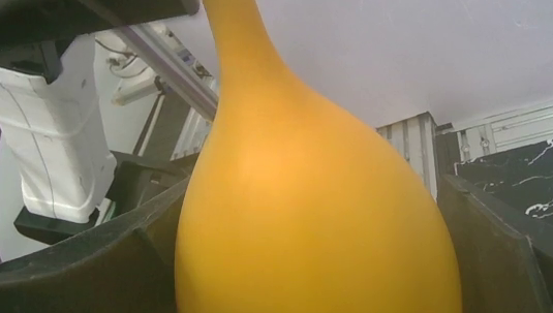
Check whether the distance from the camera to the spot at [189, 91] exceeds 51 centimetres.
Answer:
yep
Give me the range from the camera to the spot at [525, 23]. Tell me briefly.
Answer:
55.5 centimetres, roughly.
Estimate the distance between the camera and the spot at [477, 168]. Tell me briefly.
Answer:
61.8 centimetres or so.
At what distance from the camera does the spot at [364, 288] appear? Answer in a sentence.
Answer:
The spot at [364, 288] sits about 8.7 centimetres away.
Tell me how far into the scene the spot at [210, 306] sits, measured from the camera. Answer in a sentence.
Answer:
That's 9.4 centimetres.
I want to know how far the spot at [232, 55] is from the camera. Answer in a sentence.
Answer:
It's roughly 8.1 centimetres from the lens.
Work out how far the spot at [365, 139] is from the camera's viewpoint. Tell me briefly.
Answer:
9.5 centimetres, roughly.
